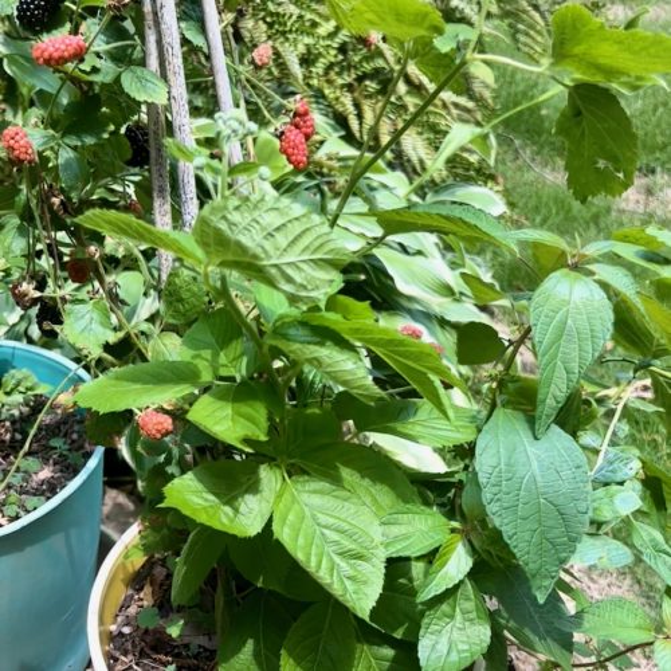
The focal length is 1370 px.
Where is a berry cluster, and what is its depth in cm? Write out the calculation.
Position in the image: (298, 136)
Opposite edges: (294, 167), (302, 98)
Size in the image = sqrt((302 - 294)**2 + (167 - 98)**2) = 69 px
Real size ~ 3.2 cm
Distance = focal length * real size / size in the image = 1370 * 3.2 / 69 = 63.5 cm
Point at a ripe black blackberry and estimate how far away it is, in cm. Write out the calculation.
Position in the image: (137, 145)
Opposite edges: (136, 124), (140, 167)
Size in the image = sqrt((140 - 136)**2 + (167 - 124)**2) = 43 px
Real size ~ 2.4 cm
Distance = focal length * real size / size in the image = 1370 * 2.4 / 43 = 76.5 cm
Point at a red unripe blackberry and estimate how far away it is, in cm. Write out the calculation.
Position in the image: (59, 50)
Opposite edges: (32, 55), (85, 44)
Size in the image = sqrt((85 - 32)**2 + (55 - 44)**2) = 54 px
Real size ~ 2.5 cm
Distance = focal length * real size / size in the image = 1370 * 2.5 / 54 = 63.4 cm
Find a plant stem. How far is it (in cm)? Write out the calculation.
Position in the image: (395, 138)
Opposite edges: (330, 224), (465, 58)
Size in the image = sqrt((465 - 330)**2 + (224 - 58)**2) = 214 px
Real size ~ 9.5 cm
Distance = focal length * real size / size in the image = 1370 * 9.5 / 214 = 60.8 cm
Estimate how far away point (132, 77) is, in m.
0.67
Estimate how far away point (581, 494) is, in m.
0.57
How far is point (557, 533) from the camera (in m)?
0.56
